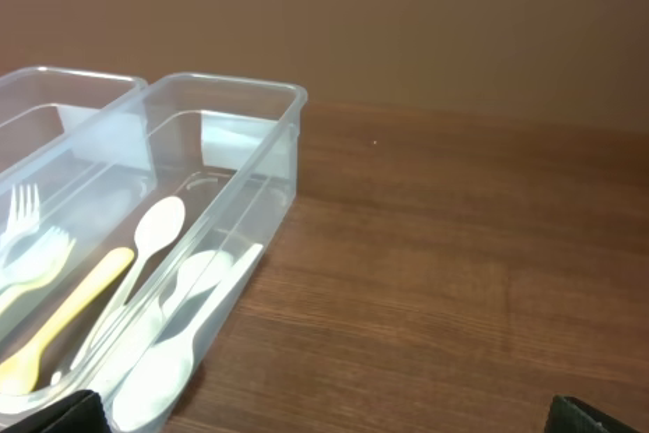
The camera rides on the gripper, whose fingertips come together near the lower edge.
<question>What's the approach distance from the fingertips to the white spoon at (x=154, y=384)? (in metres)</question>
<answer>0.134</answer>
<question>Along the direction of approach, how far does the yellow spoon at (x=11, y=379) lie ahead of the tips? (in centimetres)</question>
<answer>13.6</answer>
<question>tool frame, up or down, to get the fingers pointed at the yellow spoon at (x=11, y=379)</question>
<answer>down</answer>
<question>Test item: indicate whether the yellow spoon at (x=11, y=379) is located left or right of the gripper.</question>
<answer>left</answer>
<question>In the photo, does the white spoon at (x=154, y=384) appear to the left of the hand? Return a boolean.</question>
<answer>True</answer>
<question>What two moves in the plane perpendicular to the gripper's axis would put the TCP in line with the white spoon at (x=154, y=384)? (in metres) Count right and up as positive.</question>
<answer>(-0.100, -0.110)</answer>
